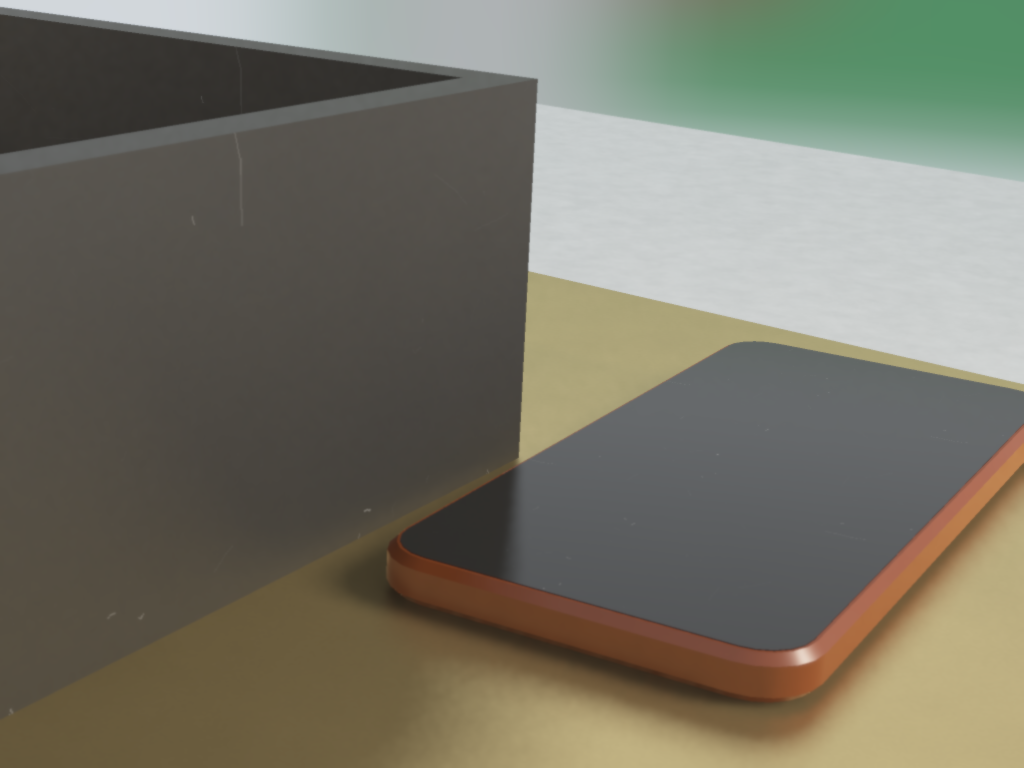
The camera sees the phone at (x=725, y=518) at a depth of 0.299 m.
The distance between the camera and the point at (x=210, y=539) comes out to 0.270 m.
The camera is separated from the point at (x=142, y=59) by 0.362 m.
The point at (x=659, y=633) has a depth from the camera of 0.257 m.
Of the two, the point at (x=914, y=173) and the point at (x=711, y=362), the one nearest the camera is the point at (x=711, y=362).
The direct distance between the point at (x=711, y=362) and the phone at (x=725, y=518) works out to 0.092 m.
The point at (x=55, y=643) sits 0.245 m from the camera.
